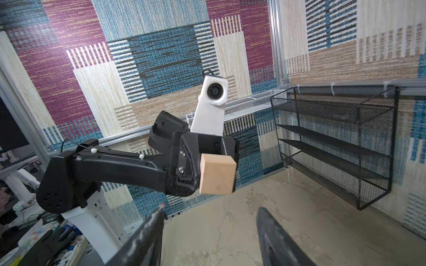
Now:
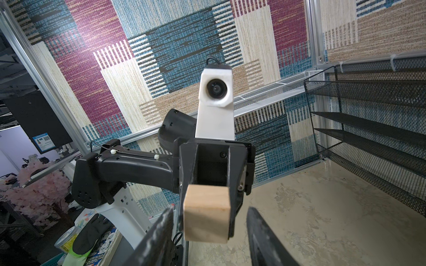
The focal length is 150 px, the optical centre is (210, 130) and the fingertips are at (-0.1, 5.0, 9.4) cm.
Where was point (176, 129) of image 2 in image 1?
[166, 129]
